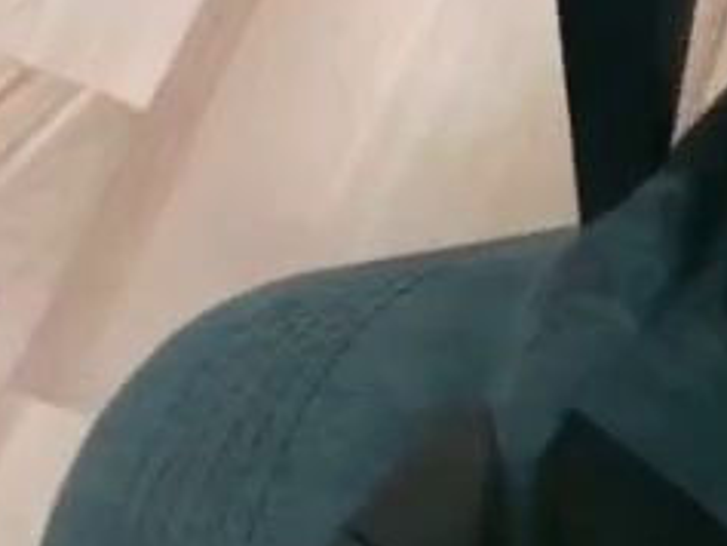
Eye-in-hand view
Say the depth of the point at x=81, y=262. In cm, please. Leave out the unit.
25.2

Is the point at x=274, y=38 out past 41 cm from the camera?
No.

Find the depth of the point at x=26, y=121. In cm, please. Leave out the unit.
26.2

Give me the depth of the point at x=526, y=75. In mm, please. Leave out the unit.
273

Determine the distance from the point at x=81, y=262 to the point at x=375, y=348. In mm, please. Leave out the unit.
145

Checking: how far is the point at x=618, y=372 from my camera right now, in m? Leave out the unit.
0.106

